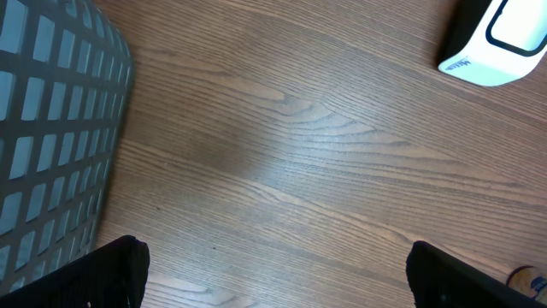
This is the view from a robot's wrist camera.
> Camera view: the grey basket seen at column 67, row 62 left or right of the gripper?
The answer is left.
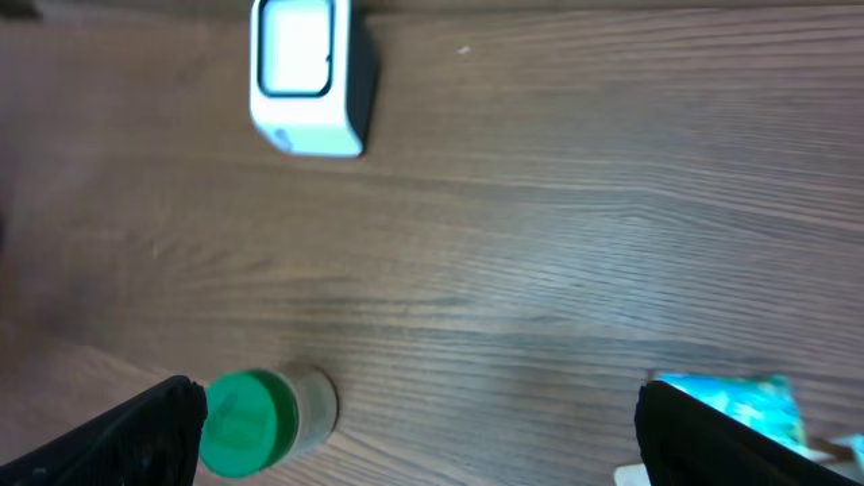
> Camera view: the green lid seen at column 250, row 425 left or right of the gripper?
The answer is left.
